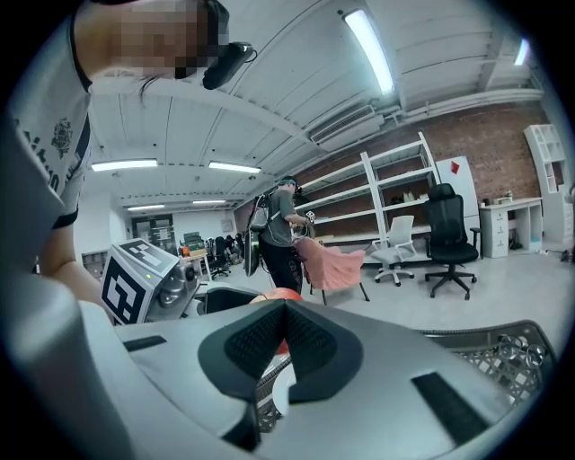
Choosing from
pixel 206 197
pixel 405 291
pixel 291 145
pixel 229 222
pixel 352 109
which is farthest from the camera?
pixel 229 222

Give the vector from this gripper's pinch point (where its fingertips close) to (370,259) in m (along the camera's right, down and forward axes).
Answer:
(1.329, 0.428, 1.806)

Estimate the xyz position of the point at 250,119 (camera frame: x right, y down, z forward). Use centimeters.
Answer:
(-54.5, -161.9, 165.5)

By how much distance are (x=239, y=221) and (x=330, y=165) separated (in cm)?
381.6

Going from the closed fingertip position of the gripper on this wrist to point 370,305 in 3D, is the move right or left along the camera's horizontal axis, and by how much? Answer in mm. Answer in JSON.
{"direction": "right", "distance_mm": 811}

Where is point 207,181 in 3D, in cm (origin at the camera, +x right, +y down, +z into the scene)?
(-214.0, -127.2, 326.0)

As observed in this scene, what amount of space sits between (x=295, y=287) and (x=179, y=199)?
437.3 cm

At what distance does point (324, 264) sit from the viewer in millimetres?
1117

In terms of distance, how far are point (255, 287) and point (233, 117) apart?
2.68m

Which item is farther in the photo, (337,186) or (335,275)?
(337,186)

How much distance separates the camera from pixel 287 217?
3.548 feet

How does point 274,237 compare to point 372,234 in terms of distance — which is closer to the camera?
point 274,237

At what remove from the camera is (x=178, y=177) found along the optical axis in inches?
100.57

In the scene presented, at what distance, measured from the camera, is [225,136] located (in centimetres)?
185.8

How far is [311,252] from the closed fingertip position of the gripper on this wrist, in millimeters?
1076

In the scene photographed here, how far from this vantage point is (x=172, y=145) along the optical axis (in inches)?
62.98

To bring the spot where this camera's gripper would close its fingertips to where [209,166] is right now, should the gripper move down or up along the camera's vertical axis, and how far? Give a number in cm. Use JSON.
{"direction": "up", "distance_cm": 114.9}

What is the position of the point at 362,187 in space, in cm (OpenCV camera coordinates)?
(114.4, -62.8, 184.5)

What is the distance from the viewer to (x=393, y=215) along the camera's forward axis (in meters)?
1.96

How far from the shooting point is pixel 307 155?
296.7cm

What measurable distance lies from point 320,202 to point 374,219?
105.3cm

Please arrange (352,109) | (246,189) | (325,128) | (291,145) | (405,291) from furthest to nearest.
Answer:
(246,189), (291,145), (325,128), (352,109), (405,291)

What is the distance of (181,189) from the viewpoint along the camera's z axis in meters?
3.13

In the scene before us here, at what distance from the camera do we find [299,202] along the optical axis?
2758 millimetres

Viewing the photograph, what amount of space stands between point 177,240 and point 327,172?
17.010 ft

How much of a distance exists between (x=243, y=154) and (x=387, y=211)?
2935 mm

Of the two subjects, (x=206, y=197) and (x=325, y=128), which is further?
(x=206, y=197)
